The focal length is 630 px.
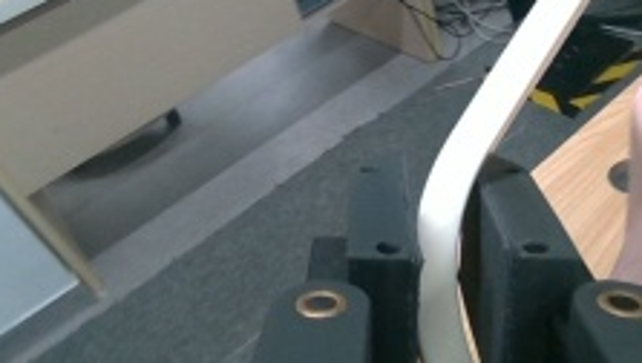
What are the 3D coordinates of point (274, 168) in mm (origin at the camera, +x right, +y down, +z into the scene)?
(-124, -37, 1762)

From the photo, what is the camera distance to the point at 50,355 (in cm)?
150.5

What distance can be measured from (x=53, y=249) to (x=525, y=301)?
156.6cm

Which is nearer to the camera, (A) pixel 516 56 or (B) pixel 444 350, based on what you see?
(B) pixel 444 350

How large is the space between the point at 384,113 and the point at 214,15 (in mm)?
567

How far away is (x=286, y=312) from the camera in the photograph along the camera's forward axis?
0.069 meters

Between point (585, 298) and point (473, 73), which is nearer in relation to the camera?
point (585, 298)

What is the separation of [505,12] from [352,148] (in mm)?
742

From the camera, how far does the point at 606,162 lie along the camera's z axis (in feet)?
1.976

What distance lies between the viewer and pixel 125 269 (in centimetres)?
164.9

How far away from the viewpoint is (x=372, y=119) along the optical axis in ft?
5.861

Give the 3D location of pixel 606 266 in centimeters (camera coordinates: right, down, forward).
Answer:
(24.4, 7.3, 51.6)

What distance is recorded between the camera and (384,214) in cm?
8.8

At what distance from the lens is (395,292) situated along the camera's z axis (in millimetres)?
78

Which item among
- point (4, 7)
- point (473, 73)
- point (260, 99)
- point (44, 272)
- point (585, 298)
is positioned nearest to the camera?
point (585, 298)

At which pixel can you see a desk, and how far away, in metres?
[119,10], 1.357 metres

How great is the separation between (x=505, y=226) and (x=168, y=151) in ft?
6.498

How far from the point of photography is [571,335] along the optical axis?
0.068m
